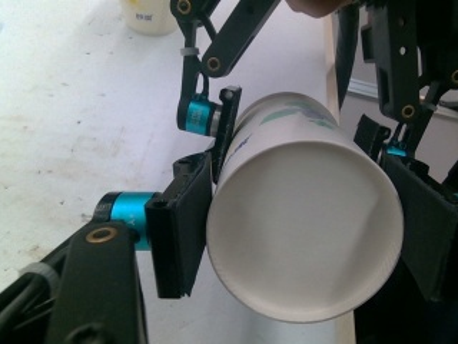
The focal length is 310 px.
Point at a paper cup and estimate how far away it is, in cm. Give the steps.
Pixel: (305, 222)
Edge pixels: (223, 281), (362, 153)
Span in pixels = √((362 - 223)² + (281 - 153)²) = 189 px
True span ≈ 5.1 cm
Depth = focal length × true span / span in pixels = 310 × 5.1 / 189 = 8.4 cm
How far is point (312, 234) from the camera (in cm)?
8.4
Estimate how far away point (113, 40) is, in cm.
29.3
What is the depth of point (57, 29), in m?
0.290
